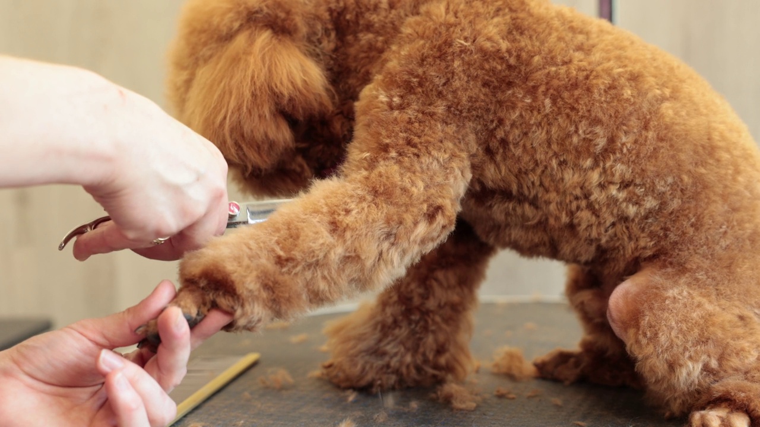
From the lens, the grooming scissors is about 49.8 centimeters away.
